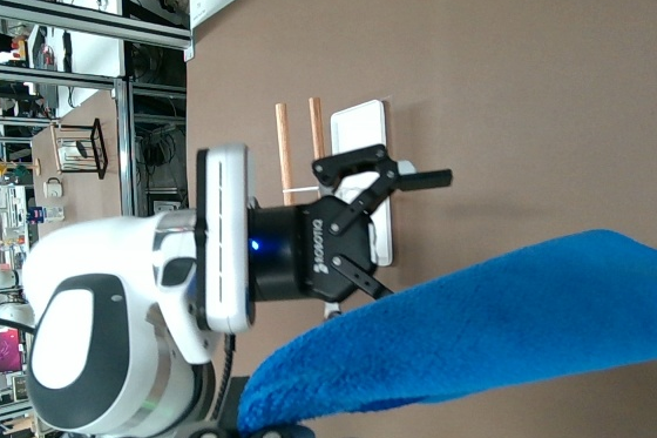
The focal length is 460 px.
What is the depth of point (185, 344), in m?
0.340
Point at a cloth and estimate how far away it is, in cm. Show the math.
Position in the image: (564, 305)
Opposite edges: (436, 279), (459, 396)
Size in the image = √((459 − 436)² + (396 − 279)²) = 119 px
True size ≈ 3.5 cm
Distance from the camera = focal length × true size ÷ size in the image = 460 × 3.5 ÷ 119 = 13.5 cm
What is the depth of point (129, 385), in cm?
33.0
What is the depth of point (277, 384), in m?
0.124
